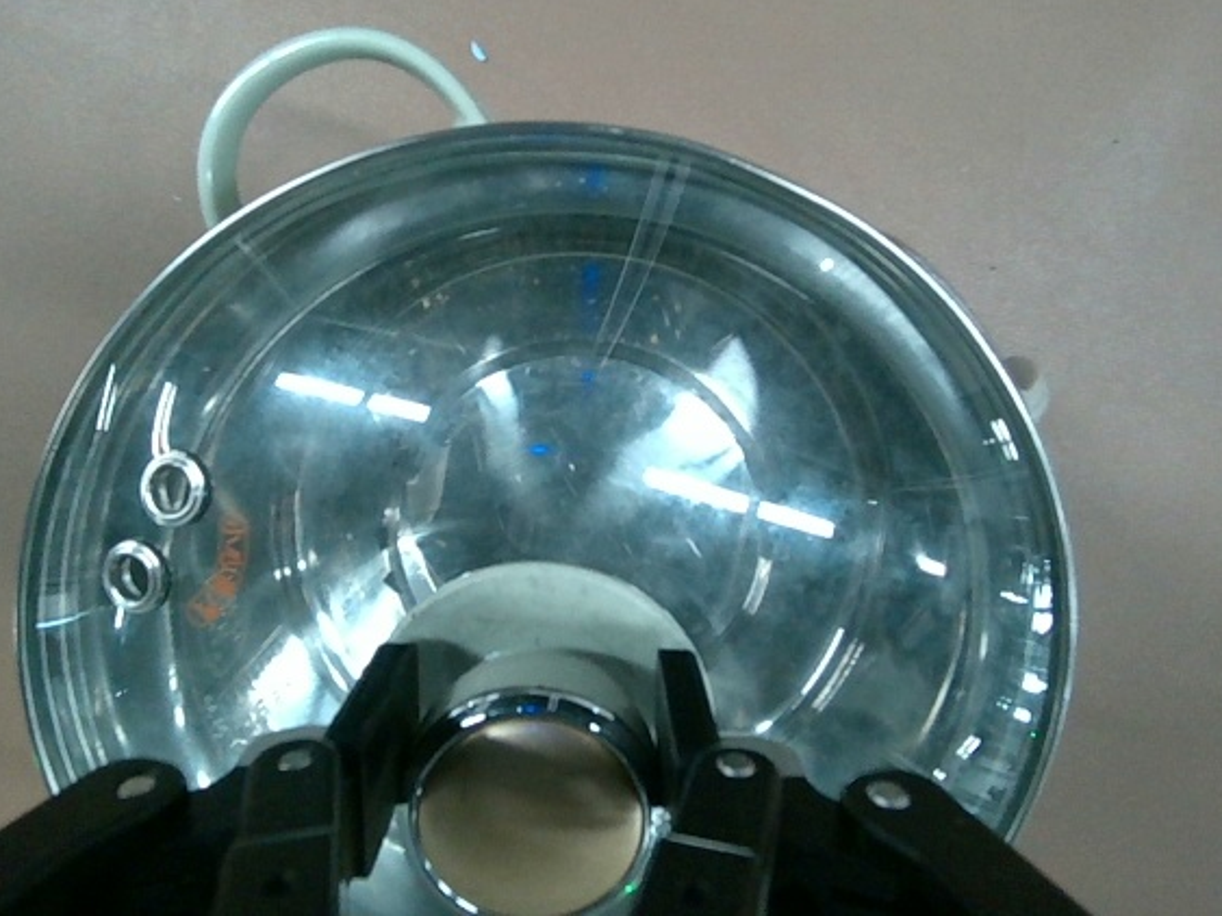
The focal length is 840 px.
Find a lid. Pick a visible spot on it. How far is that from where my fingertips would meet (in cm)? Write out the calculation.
Where the fingertips would meet: pixel (535, 722), depth: about 16.4 cm
Lid: pixel (604, 350), depth: about 19.3 cm
Forward = object depth - fingertip depth = 19.3 - 16.4 = 2.9 cm
Right of the fingertips: about 1.4 cm
Down from the fingertips: about -7.5 cm
Total distance = sqrt(forward^2 + right^2 + down^2) = sqrt(2.9^2 + 1.4^2 + (-7.5)^2) = 8.2 cm
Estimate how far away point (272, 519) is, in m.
0.195
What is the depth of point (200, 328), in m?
0.182
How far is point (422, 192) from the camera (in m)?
0.178
